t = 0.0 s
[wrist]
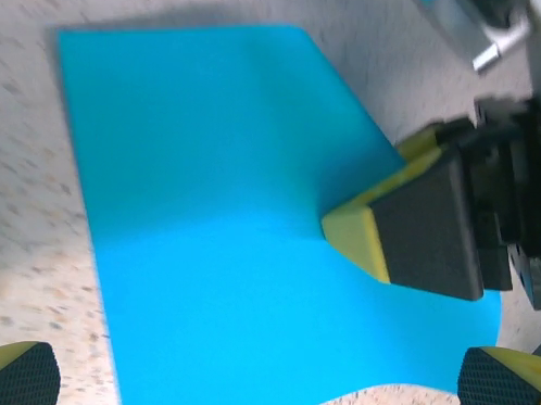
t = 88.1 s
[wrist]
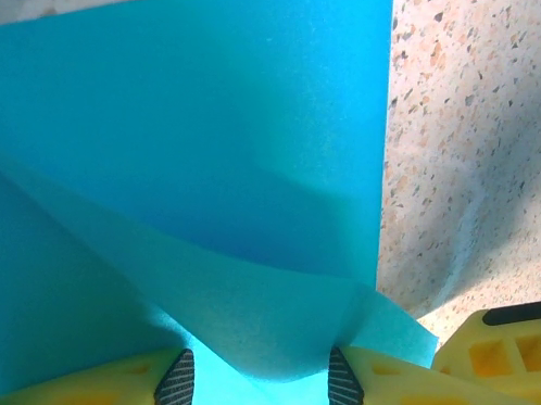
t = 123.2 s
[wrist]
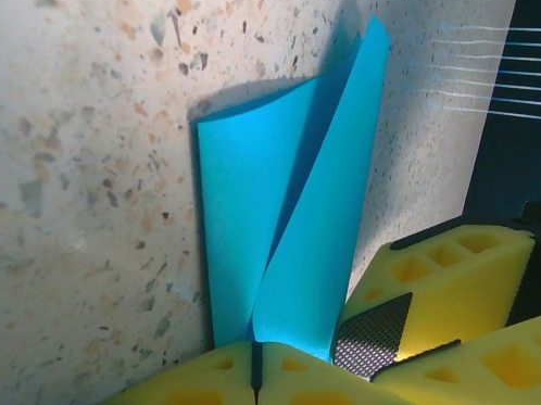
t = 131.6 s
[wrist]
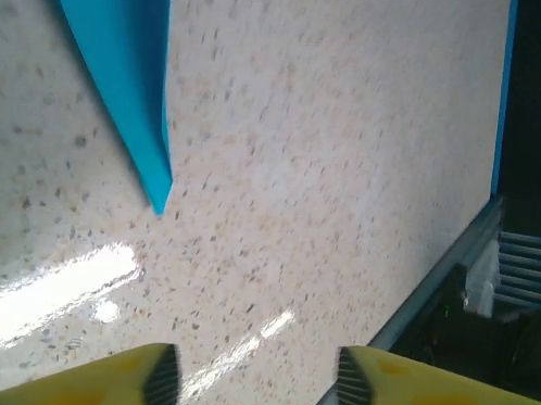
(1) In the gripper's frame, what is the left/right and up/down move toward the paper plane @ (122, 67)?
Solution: 4.1 cm to the left and 5.3 cm up
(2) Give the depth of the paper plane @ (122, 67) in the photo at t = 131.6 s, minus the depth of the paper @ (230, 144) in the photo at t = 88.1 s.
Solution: 5.0 cm
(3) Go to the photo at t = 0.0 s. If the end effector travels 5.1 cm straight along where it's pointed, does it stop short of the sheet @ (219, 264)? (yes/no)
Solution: yes
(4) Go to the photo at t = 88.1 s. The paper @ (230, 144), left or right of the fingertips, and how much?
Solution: 0.5 cm to the left
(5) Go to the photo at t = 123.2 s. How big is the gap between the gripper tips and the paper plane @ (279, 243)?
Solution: 2.7 cm
